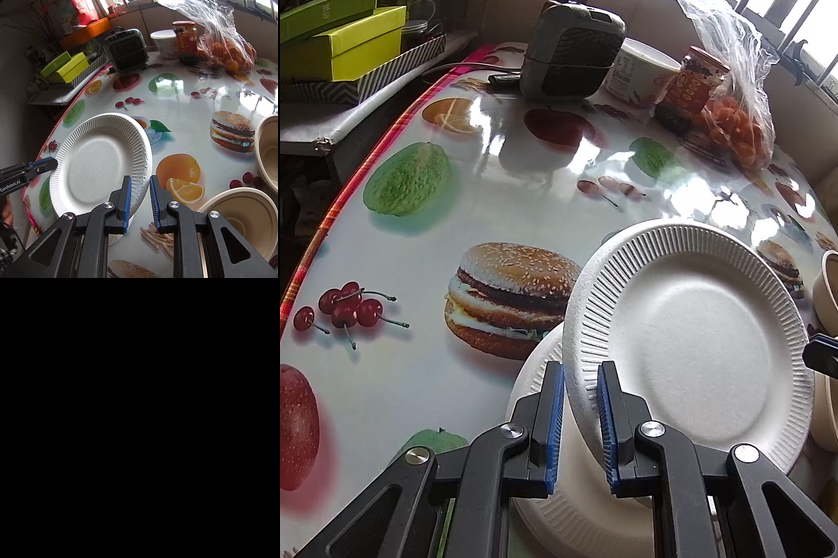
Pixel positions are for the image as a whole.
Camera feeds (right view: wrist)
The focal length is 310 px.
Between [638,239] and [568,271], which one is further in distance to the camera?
[568,271]

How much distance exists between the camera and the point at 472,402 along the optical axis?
6.15 inches

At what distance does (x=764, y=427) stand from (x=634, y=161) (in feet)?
0.94

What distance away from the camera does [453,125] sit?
27.1 cm

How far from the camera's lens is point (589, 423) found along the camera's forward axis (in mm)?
112

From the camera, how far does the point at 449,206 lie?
22.0 centimetres

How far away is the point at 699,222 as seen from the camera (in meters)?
0.29

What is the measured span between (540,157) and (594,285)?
180 millimetres

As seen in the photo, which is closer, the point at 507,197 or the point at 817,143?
the point at 507,197

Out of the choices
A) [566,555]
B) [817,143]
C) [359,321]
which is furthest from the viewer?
[817,143]

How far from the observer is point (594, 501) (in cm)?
13.4

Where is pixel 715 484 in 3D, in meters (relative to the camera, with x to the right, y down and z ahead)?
(0.040, 0.053, 0.058)

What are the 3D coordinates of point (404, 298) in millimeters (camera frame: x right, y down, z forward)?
(-97, 12, 175)

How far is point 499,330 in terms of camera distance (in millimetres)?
182

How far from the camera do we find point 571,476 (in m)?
0.14

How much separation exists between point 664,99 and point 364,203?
1.334 feet

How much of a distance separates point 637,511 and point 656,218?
240mm

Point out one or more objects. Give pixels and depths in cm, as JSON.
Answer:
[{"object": "white cup", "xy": [639, 76], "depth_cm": 36.2}, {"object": "grey heater", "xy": [569, 53], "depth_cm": 27.2}, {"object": "red-lidded jar", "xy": [694, 88], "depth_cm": 33.1}, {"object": "white paper plate", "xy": [699, 352], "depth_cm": 15.0}]
